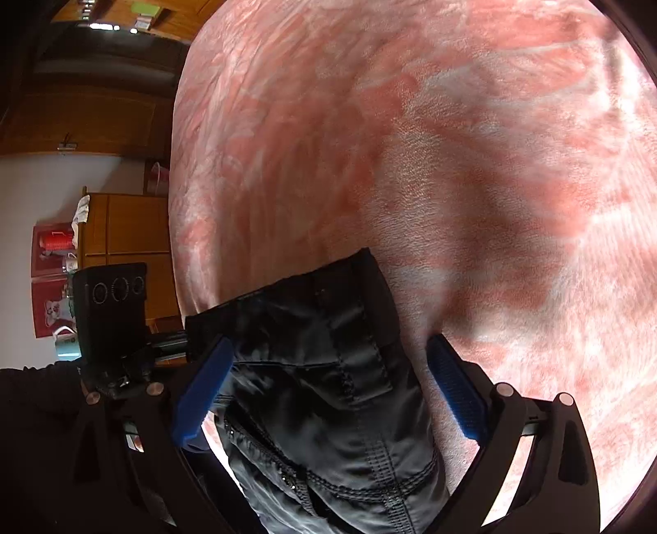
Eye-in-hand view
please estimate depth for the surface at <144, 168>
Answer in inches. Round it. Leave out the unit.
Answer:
62
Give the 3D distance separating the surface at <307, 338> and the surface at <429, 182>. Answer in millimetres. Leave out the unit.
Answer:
101
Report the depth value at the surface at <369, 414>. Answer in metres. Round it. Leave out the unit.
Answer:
0.11
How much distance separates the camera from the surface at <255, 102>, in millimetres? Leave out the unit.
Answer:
193
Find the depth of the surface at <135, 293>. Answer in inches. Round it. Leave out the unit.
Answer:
7
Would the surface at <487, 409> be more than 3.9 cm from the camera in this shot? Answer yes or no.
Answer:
yes
